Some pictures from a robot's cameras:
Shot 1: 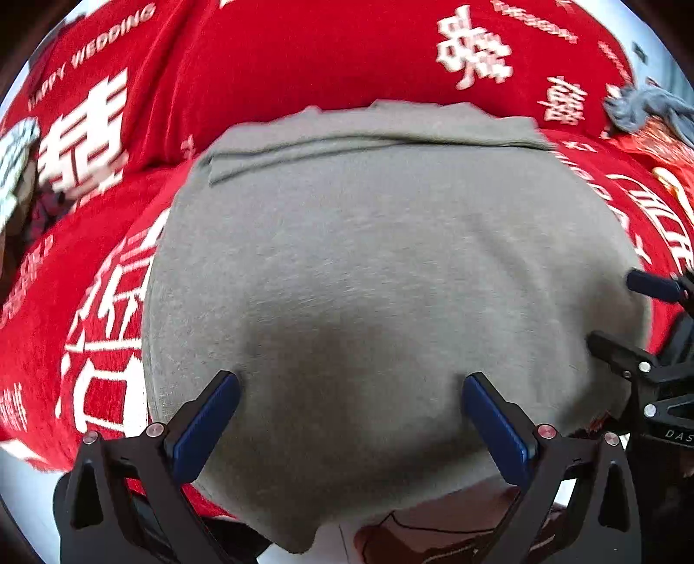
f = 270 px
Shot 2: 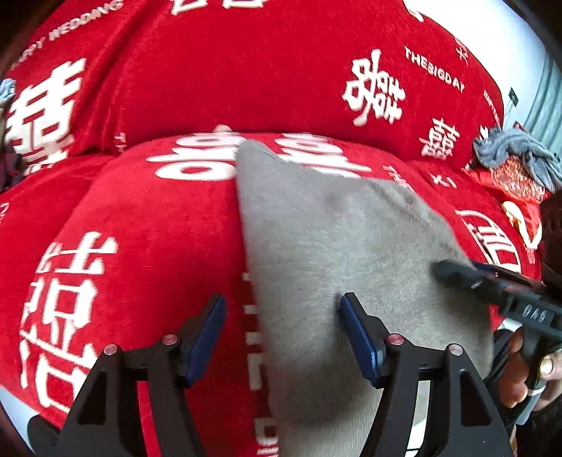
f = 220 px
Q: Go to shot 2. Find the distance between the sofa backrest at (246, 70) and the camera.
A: About 31.5 centimetres from the camera.
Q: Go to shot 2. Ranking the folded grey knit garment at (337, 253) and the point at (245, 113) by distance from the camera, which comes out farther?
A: Farther: the point at (245, 113)
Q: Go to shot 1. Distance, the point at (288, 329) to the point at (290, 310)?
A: Straight line: 1.0 centimetres.
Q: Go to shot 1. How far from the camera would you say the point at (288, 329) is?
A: 12.3 centimetres, roughly.
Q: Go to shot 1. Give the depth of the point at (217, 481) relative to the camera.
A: It's 8.4 centimetres away.
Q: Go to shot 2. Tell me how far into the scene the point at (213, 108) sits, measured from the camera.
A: Roughly 35.8 centimetres from the viewpoint.
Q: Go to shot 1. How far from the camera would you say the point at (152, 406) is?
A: Approximately 10.1 centimetres.
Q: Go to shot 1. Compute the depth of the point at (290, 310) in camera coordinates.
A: Approximately 12.8 centimetres.
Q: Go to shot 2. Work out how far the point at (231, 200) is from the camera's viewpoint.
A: About 23.9 centimetres.
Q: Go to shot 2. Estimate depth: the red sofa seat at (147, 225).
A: 19.5 centimetres.
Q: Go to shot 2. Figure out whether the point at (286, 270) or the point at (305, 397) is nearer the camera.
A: The point at (305, 397) is nearer.
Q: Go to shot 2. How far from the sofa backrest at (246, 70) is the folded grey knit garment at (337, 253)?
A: Straight line: 38.4 centimetres.
